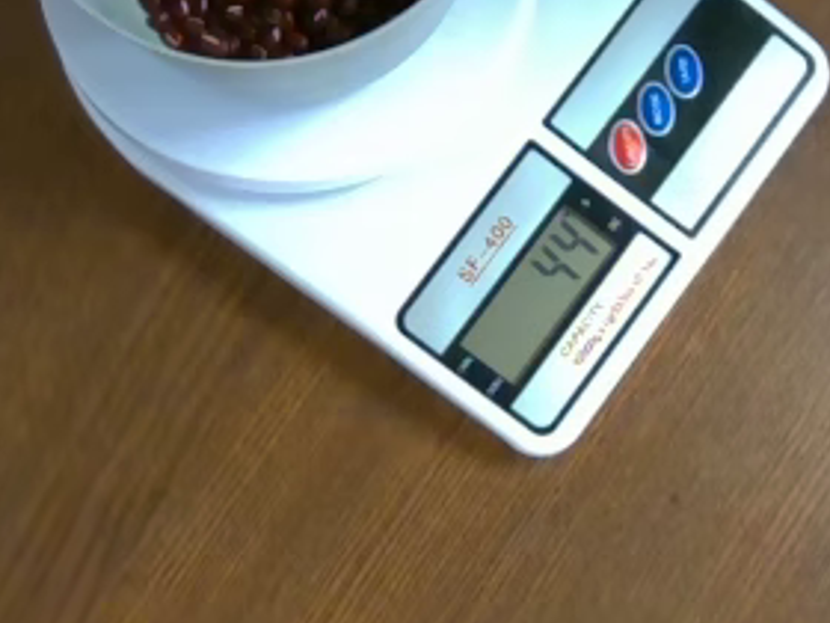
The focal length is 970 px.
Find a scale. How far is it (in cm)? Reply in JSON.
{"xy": [496, 203], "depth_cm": 28.0}
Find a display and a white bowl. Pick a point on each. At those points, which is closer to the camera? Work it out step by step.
Display: pixel (561, 262), depth ~ 28.1 cm
White bowl: pixel (357, 57), depth ~ 23.4 cm
Compare the depths: 23.4 < 28.1
Closer: white bowl
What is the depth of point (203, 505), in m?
0.293
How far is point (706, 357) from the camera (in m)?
0.297
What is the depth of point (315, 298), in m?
0.279
